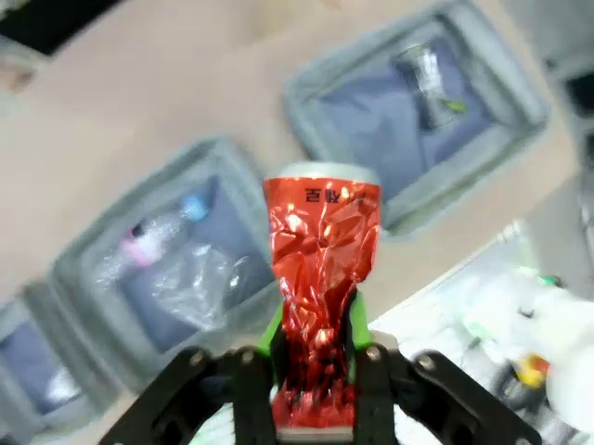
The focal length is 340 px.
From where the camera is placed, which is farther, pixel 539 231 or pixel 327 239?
pixel 539 231

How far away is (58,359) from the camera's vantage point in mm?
342

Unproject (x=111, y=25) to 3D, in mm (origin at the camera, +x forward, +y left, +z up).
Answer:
(380, 279, 299)

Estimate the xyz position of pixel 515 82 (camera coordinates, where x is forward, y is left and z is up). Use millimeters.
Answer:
(348, -281, 188)

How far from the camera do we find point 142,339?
42.0cm

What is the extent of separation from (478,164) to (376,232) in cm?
35.9

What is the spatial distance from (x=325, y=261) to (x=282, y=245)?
0.054 ft

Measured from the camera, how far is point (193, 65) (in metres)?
0.40

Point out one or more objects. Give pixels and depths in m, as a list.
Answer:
- red can (320, 269): 0.117 m

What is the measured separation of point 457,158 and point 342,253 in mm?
372

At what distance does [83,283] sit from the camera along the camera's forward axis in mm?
391

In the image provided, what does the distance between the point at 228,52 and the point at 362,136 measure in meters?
0.21

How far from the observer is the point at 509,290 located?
50.7 cm

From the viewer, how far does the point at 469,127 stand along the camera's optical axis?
417 mm

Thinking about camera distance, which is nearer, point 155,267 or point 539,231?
point 155,267

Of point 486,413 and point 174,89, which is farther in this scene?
point 174,89

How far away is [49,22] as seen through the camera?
0.37 meters

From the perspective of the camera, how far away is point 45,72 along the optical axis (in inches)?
14.92
